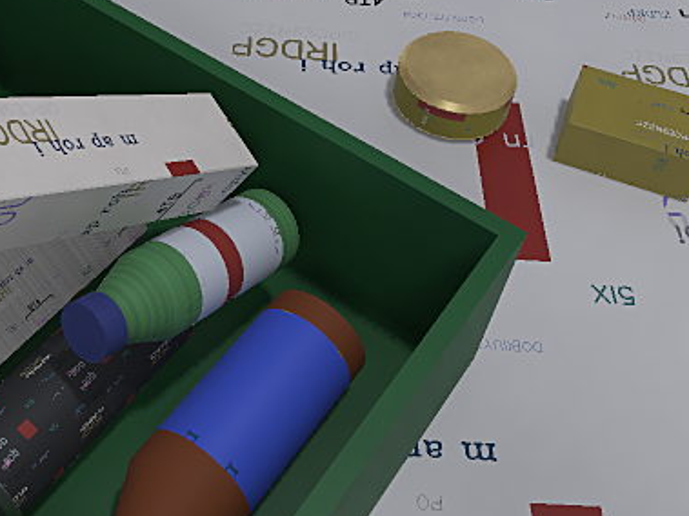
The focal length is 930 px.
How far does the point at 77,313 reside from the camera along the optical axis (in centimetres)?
41.8

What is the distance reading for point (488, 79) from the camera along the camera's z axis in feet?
2.120

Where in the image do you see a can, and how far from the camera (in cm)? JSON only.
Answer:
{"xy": [44, 420], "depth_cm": 44.2}

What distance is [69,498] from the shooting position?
0.473 metres

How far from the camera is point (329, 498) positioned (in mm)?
367

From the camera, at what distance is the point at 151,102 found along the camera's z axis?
0.433 m

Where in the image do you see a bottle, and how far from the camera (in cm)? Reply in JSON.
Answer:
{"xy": [182, 275], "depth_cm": 44.0}

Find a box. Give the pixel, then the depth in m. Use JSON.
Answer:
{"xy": [637, 133], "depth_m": 0.623}
